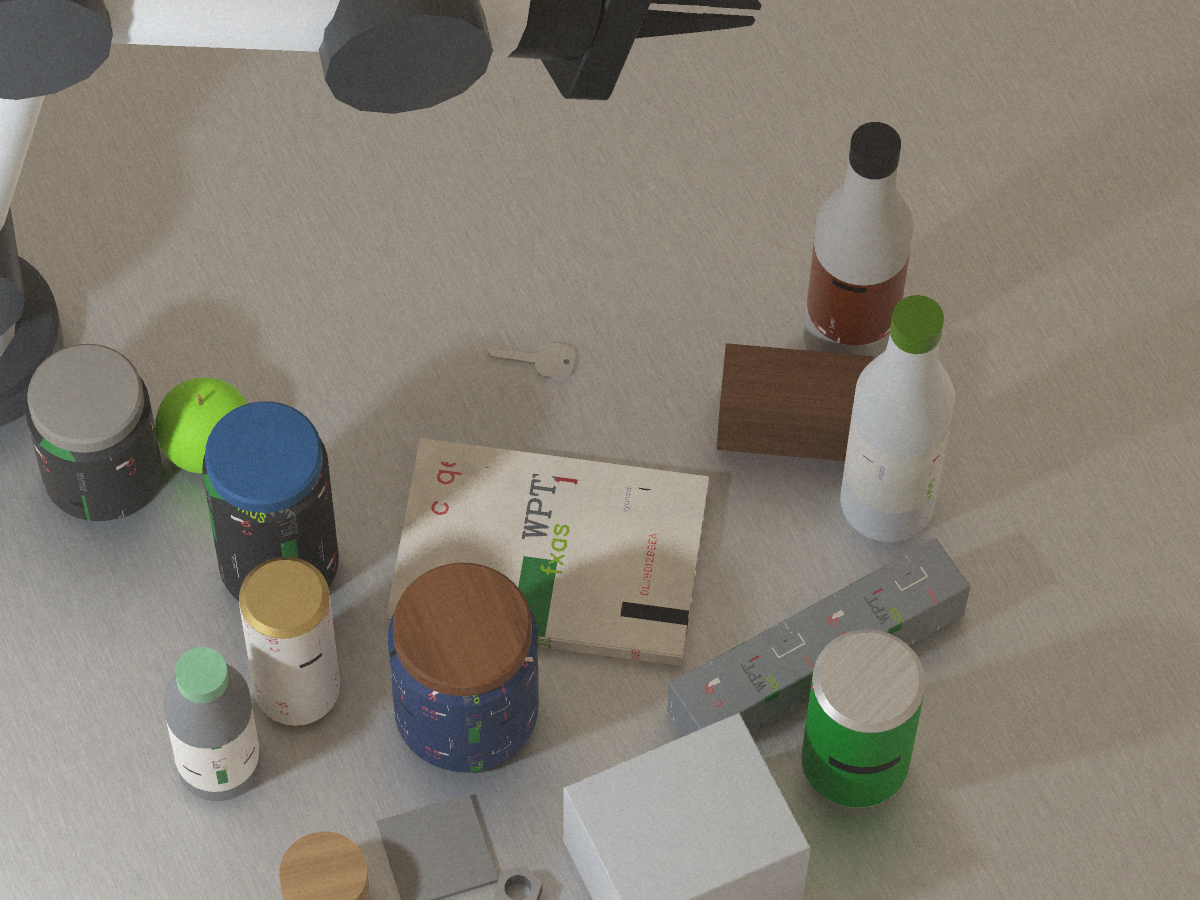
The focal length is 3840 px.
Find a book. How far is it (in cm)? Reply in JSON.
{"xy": [563, 542], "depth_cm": 240.2}
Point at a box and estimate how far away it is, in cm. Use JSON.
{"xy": [687, 824], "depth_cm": 223.9}
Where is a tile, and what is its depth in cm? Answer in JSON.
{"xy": [437, 850], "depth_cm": 231.4}
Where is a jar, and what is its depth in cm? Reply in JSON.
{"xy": [464, 667], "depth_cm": 224.0}
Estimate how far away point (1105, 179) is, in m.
2.547
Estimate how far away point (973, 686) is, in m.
2.373
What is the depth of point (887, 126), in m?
2.291
